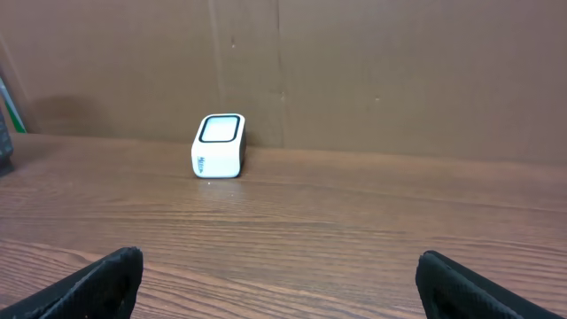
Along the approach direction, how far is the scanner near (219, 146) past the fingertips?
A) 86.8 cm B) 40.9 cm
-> B) 40.9 cm
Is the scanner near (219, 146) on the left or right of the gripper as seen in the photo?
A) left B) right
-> A) left
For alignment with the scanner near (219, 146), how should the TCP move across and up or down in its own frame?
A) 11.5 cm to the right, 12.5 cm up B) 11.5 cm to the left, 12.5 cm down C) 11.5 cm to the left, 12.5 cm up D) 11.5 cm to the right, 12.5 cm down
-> B) 11.5 cm to the left, 12.5 cm down
